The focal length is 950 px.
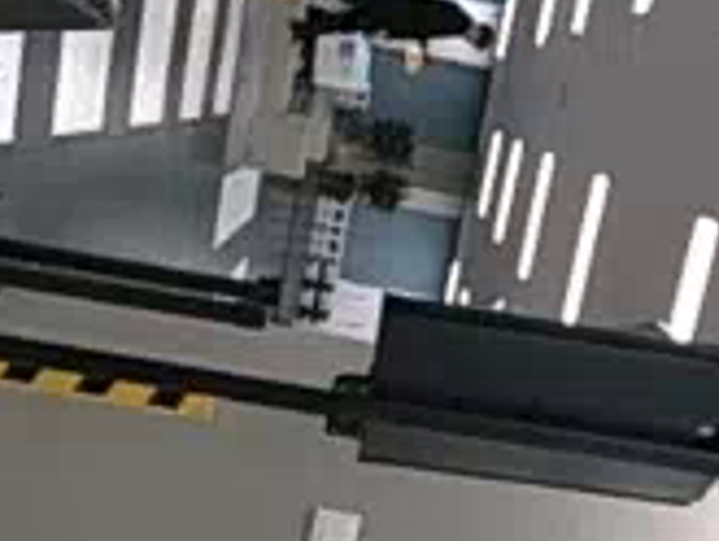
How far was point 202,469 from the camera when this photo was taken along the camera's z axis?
2.527 m

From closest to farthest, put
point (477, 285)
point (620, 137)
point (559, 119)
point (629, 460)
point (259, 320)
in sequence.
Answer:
point (629, 460) → point (259, 320) → point (620, 137) → point (559, 119) → point (477, 285)

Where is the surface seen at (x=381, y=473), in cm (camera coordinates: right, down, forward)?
(6.3, 54.4, 252.0)

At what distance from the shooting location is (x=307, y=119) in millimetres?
7306

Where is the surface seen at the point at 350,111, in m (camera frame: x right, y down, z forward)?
(-0.063, -1.621, 9.770)

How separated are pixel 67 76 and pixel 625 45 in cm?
462.6

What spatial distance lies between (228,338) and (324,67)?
6.189m

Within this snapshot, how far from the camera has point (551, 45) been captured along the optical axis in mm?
8508

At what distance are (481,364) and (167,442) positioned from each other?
3.537 feet

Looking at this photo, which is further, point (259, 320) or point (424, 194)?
point (424, 194)

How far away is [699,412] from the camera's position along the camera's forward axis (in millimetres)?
1770

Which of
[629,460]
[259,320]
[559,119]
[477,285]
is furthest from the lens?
[477,285]

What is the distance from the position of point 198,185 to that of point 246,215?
216.4 centimetres

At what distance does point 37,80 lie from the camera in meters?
3.059

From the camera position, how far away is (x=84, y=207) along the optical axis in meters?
3.775

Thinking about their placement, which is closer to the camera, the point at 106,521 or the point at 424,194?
the point at 106,521

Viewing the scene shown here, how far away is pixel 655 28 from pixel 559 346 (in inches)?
190.23

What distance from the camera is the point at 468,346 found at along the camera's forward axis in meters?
1.781

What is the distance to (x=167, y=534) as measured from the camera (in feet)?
8.381

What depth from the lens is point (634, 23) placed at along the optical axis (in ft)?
21.851

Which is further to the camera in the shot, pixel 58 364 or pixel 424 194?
pixel 424 194

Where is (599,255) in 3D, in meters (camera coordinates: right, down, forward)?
(1.634, -0.104, 6.293)

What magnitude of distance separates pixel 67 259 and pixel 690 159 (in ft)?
11.251
